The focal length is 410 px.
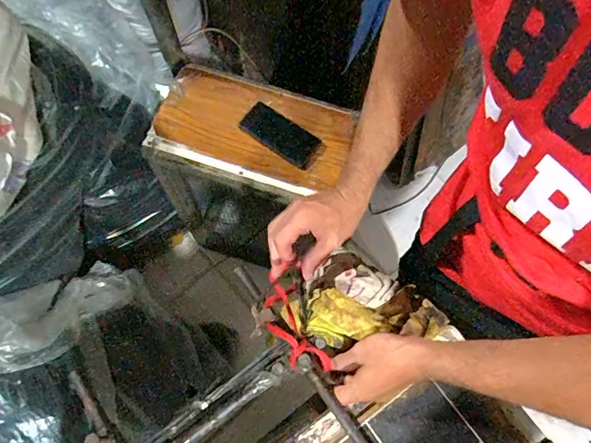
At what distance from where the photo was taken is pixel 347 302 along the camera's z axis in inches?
19.54

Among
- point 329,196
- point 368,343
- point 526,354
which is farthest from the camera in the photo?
point 329,196

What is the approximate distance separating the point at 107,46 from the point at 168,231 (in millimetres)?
531

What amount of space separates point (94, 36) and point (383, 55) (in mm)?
921

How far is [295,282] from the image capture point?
572 mm

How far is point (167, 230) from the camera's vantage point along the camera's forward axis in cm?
127.3

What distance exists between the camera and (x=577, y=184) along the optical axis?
261 mm

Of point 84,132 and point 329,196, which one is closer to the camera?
point 329,196

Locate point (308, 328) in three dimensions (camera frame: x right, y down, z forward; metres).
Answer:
(0.015, 0.135, 0.503)

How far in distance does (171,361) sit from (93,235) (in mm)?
372

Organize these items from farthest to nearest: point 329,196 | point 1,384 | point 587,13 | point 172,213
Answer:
1. point 172,213
2. point 1,384
3. point 329,196
4. point 587,13

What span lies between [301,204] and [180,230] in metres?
0.887

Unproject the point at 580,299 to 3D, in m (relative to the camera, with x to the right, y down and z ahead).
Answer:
(0.224, 0.063, 0.326)

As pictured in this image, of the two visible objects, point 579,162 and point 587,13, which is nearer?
point 587,13

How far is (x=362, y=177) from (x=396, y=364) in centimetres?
22.5

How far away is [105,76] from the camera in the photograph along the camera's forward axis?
3.501 ft

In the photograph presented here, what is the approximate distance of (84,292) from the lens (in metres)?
0.919

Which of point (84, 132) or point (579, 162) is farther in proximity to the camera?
point (84, 132)

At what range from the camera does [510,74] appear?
0.266m

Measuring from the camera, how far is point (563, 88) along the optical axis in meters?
0.237

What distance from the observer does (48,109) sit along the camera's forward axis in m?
0.749

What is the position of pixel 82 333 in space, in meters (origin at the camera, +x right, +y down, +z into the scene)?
(-0.461, 0.246, 0.863)

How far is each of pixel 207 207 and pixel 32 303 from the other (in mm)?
608
